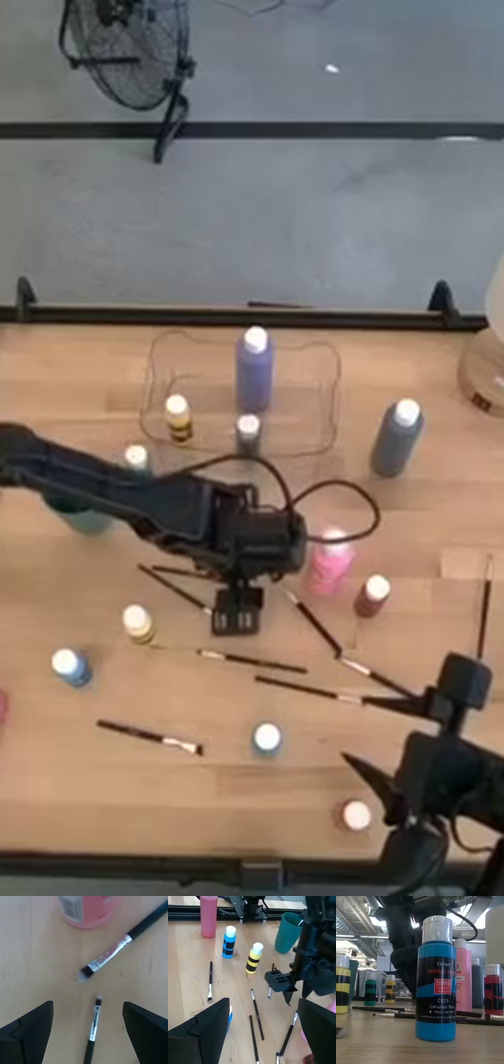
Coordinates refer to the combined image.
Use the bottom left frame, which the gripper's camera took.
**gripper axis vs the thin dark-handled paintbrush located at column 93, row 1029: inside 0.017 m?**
No

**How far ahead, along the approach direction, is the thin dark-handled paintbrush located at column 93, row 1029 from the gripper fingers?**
0.011 m or so.

